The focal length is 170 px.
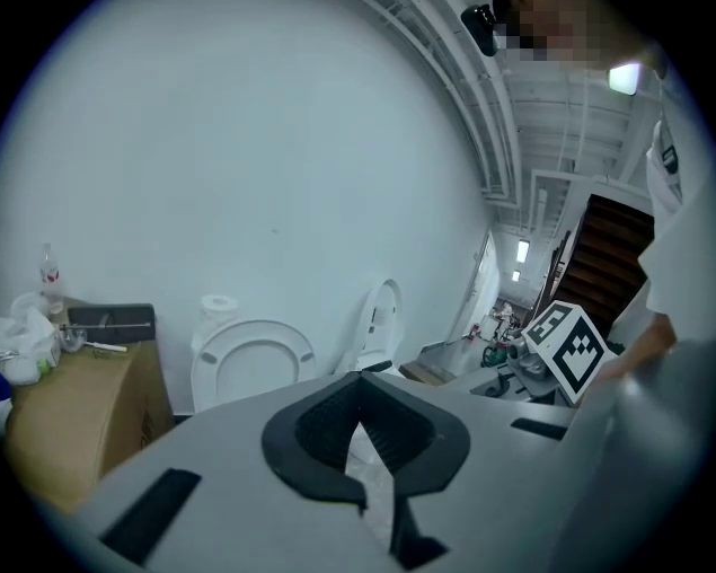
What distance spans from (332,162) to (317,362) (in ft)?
3.38

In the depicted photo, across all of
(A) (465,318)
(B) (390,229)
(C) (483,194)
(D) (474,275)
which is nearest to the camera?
(B) (390,229)

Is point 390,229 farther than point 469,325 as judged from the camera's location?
No

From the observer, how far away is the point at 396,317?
112.2cm

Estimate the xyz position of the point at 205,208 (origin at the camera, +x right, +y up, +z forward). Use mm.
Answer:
(-504, 262, 424)

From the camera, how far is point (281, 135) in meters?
0.48

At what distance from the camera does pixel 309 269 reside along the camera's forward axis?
2.417 feet

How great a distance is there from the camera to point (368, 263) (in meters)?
0.94

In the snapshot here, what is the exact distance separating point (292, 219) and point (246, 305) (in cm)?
38.9

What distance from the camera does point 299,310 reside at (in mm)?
766

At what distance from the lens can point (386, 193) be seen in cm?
86.6

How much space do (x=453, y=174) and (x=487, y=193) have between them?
3.289ft

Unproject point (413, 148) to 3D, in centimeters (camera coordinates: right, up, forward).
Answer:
(35.1, 87.7, 88.2)

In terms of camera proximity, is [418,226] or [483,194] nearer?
[418,226]

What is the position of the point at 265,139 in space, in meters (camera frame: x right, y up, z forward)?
(-0.333, 0.535, 0.458)

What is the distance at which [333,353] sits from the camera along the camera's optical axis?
982 mm

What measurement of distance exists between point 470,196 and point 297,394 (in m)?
2.27

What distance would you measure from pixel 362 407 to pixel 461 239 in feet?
6.76

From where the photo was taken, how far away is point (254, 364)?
15.76 inches

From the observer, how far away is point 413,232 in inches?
43.60

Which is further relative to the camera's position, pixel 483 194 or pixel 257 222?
pixel 483 194

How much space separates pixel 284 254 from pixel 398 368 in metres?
1.58

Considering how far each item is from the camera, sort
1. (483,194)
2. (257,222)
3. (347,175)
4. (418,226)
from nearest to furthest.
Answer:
(257,222) < (347,175) < (418,226) < (483,194)
